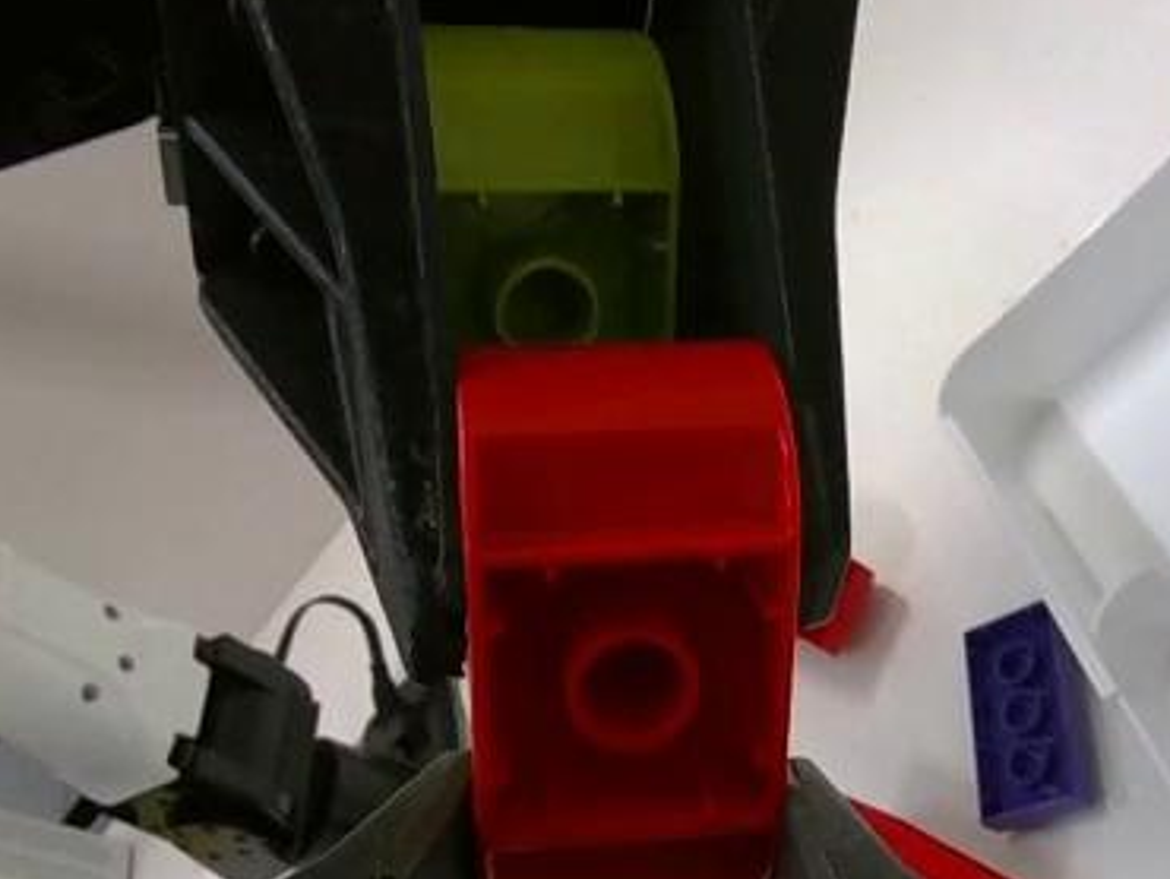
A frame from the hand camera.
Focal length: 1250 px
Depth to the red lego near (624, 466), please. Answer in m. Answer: 0.118 m
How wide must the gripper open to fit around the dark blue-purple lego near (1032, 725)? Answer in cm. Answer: 3.4 cm
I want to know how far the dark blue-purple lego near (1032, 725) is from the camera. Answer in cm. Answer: 35.2 cm
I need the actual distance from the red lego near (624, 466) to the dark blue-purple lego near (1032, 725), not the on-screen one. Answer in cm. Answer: 26.1 cm
